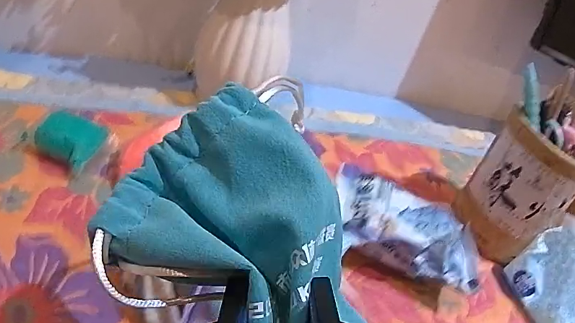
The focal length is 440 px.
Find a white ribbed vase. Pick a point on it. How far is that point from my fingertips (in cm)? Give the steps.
Where the fingertips would meet: at (275, 291), depth ≈ 13.1 cm
White ribbed vase: at (246, 40), depth ≈ 37.9 cm
Forward = object depth - fingertip depth = 37.9 - 13.1 = 24.8 cm
Right of the fingertips ≈ -2.6 cm
Down from the fingertips ≈ -15.4 cm
Straight-line distance = √(forward² + right² + down²) = √(24.8² + (-2.6)² + (-15.4)²) = 29.3 cm
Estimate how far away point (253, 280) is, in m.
0.109
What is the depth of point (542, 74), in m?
0.619
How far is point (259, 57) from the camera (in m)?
0.389
